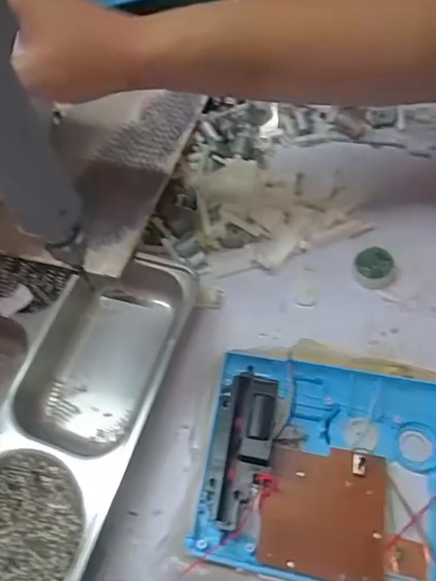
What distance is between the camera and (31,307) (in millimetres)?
437

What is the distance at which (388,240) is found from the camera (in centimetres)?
47.3

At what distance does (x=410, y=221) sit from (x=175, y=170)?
22.4 cm

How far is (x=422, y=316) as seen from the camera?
435mm

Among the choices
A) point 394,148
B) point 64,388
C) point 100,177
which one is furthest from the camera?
point 394,148

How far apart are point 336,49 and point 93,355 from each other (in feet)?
0.982

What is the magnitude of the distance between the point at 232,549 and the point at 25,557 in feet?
0.463

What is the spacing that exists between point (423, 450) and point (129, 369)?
22.3cm

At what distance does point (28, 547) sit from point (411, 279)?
356 millimetres

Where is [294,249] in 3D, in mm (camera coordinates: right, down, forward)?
(67, -40, 470)

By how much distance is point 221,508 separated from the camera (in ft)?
1.098

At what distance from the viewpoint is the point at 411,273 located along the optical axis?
0.451m

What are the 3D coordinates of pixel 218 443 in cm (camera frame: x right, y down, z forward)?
(-0.1, 9.9, 35.3)

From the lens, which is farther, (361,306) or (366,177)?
(366,177)

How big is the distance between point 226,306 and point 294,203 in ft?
0.386

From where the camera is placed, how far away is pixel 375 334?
1.418 ft

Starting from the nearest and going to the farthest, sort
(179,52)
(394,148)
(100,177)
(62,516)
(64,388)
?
(179,52), (62,516), (64,388), (100,177), (394,148)

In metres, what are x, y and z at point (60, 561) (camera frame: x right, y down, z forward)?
(-0.106, 0.178, 0.352)

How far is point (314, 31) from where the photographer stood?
1.025ft

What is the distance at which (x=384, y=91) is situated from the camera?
349 millimetres

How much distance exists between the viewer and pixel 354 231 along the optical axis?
1.562 feet
